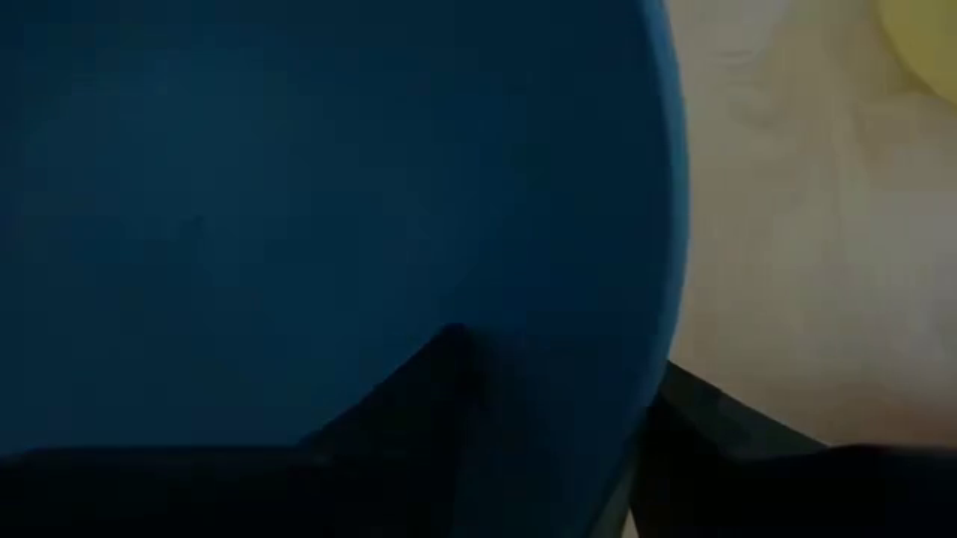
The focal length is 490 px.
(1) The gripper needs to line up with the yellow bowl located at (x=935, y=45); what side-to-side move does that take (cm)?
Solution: Right 15.7 cm
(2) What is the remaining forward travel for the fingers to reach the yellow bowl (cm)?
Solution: 10.1 cm
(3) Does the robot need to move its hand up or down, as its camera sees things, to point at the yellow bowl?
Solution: Up
